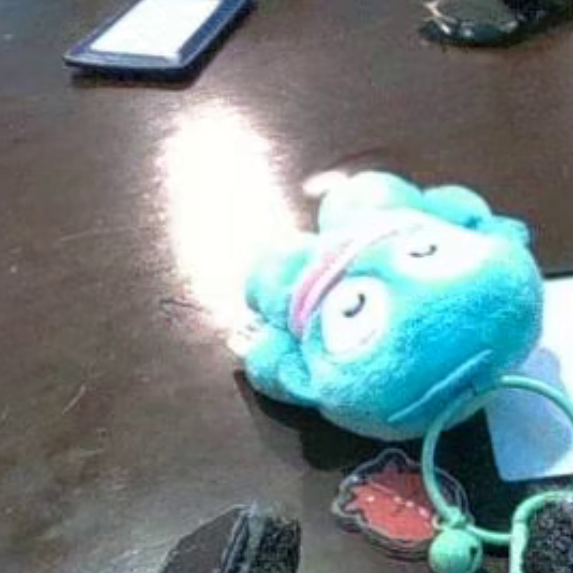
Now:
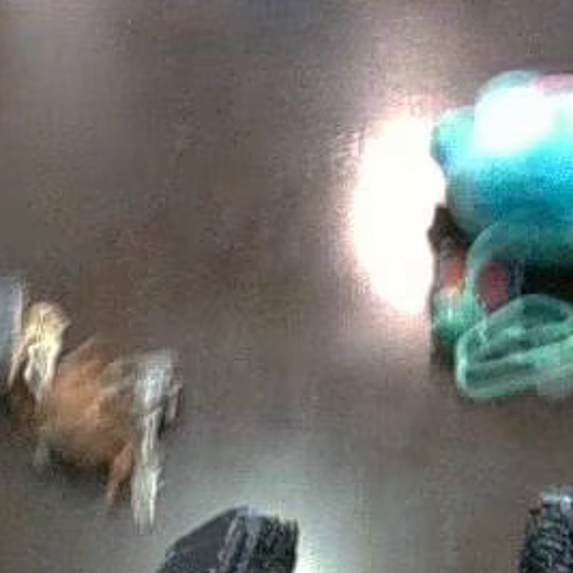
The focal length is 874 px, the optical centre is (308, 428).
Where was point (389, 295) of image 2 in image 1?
hidden
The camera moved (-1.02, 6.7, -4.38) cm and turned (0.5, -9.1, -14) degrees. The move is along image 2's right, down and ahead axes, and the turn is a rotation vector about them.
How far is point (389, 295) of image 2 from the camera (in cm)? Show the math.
Same point in image 1: hidden, so can't triangulate
Estimated depth ≈ 26.7 cm
